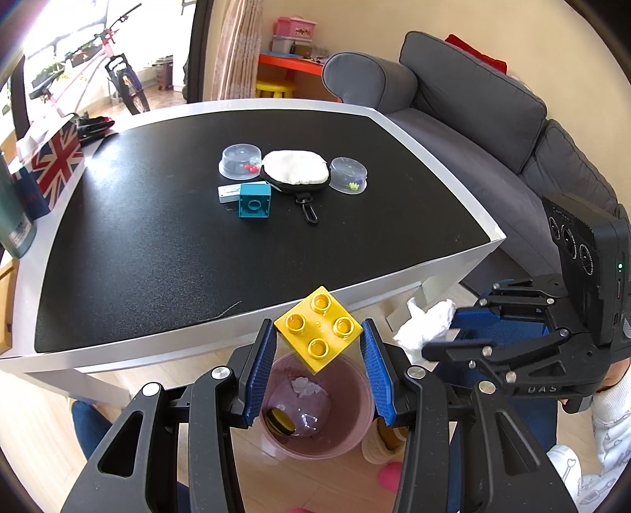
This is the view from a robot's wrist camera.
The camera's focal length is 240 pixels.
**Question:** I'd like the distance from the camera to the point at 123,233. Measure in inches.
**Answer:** The camera is 7.6 inches from the point at 123,233.

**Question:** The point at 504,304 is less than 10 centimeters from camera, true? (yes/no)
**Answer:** no

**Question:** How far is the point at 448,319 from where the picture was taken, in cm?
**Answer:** Depth: 15.7 centimeters.

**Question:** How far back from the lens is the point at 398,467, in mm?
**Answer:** About 428 millimeters.

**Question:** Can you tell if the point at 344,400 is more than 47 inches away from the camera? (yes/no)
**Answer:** no

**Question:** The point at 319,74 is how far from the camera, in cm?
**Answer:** About 90.1 centimeters from the camera.

